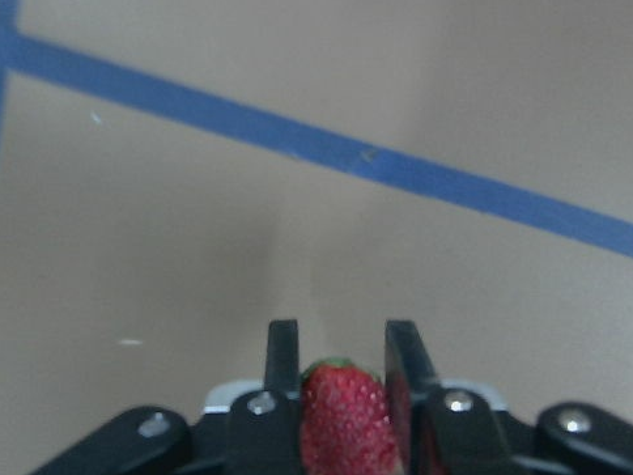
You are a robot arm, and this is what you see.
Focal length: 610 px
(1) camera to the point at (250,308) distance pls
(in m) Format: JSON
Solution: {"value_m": 0.183}
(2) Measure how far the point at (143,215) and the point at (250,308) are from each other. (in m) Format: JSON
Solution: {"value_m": 0.042}
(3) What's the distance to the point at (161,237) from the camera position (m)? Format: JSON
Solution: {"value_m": 0.172}
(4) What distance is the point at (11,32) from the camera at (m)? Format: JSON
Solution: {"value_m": 0.148}
